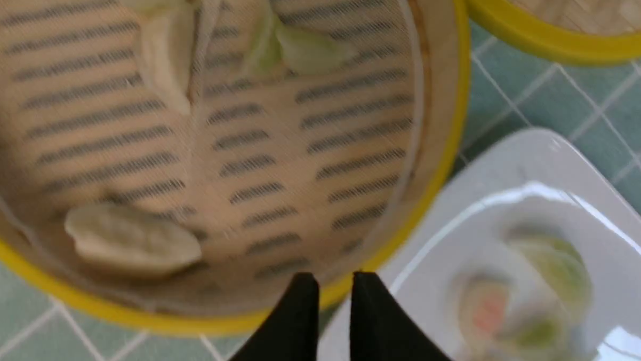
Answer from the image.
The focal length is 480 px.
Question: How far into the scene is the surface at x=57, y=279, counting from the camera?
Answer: 20.7 cm

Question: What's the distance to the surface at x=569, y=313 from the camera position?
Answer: 30.1 cm

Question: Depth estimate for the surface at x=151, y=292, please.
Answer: 22.7 cm

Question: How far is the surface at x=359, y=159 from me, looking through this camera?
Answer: 27.7 cm

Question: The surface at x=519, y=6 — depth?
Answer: 31.7 cm

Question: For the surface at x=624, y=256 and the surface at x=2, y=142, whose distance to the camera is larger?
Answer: the surface at x=624, y=256

